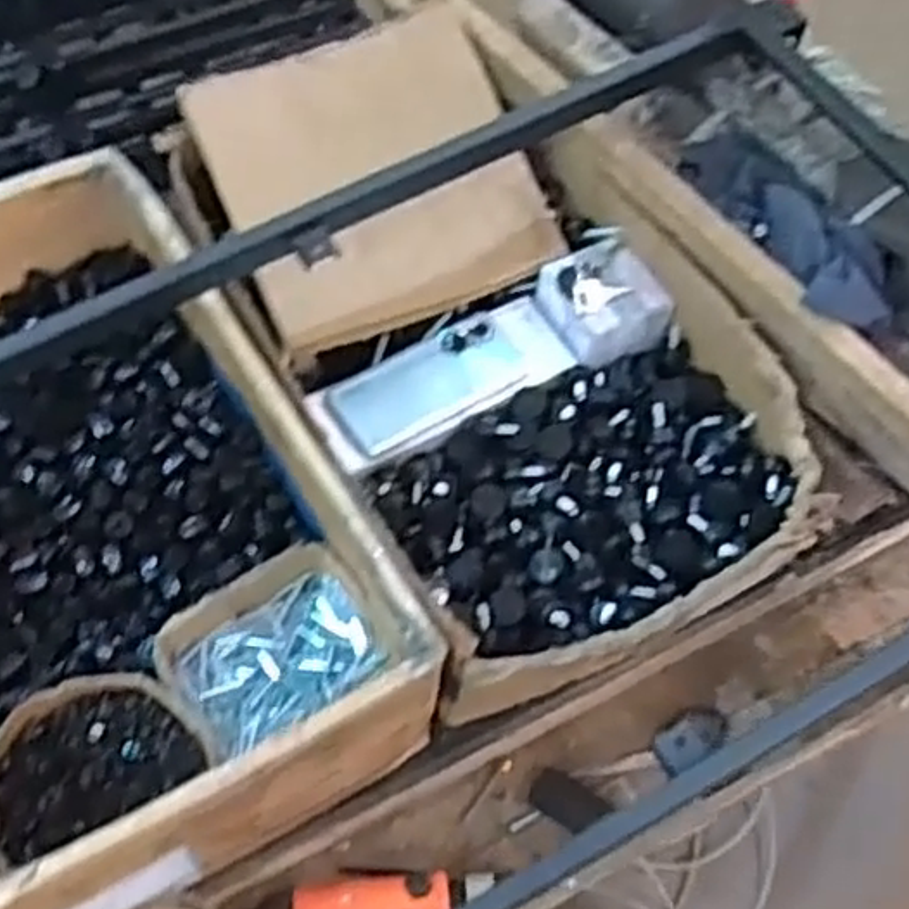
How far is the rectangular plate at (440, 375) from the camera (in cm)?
93.2
